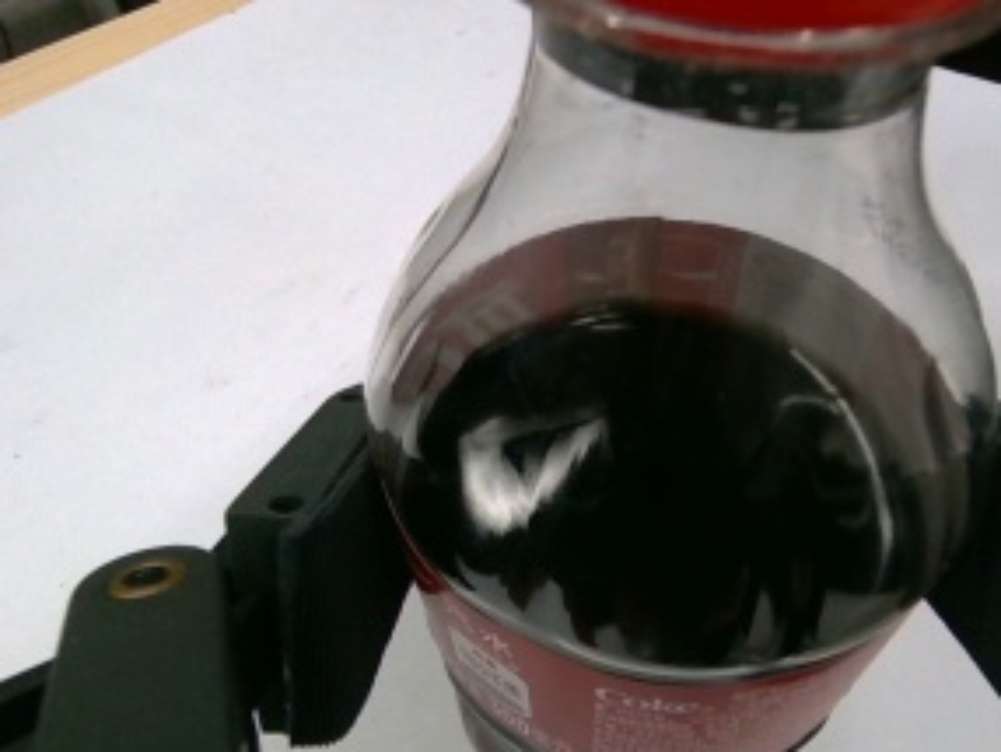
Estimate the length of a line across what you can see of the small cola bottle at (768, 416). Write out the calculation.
Physical size ≈ 6.7 cm
Endpoints: (368, 403), (991, 424)
Size in pixels = √((991 - 368)² + (424 - 403)²) = 623 px
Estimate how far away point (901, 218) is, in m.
0.067
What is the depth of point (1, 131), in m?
0.353
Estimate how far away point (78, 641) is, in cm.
6.4
